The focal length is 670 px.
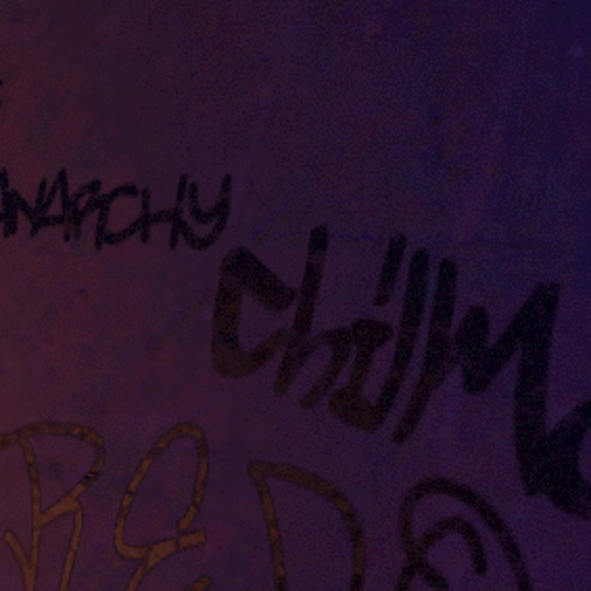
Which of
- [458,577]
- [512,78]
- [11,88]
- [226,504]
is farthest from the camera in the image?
[11,88]

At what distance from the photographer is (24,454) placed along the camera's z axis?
241 cm

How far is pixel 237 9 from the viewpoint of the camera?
2363 millimetres

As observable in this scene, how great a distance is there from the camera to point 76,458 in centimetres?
231

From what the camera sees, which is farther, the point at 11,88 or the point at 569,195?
the point at 11,88

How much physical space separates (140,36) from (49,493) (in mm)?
1631

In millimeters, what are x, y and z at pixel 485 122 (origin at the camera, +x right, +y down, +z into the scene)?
(554, -503, 1846)

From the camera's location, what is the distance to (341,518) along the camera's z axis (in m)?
1.84

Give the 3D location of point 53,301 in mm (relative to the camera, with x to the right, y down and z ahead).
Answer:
(-821, 13, 2491)

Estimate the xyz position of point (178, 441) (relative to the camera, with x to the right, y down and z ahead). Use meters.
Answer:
(-0.34, 0.44, 2.13)

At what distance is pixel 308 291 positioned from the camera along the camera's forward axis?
6.62ft

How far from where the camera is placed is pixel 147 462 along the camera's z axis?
217 cm

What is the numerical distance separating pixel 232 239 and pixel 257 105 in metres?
0.46

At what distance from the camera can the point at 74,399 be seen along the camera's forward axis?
2.36 metres

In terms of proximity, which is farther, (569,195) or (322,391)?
(322,391)

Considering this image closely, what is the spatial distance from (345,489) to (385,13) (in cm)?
145

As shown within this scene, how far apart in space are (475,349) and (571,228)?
1.35 feet

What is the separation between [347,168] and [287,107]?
1.07 ft

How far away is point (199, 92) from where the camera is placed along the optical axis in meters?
2.37

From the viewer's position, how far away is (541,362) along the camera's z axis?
1.65 m

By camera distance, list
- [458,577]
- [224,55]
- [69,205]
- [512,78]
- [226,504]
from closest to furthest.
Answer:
1. [458,577]
2. [512,78]
3. [226,504]
4. [224,55]
5. [69,205]

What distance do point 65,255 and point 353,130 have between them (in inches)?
45.0

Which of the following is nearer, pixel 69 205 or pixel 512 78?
pixel 512 78
